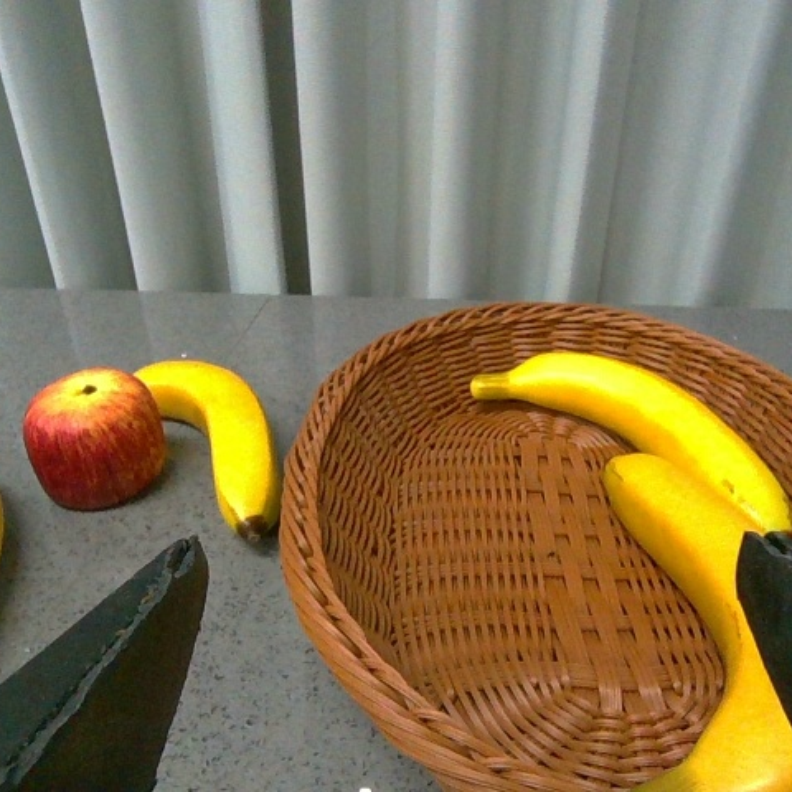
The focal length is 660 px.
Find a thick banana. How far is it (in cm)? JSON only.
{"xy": [608, 391], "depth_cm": 37.7}
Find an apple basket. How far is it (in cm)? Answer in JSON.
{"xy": [476, 598], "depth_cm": 28.3}
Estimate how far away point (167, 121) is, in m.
0.594
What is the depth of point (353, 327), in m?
0.569
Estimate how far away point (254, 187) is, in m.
0.594
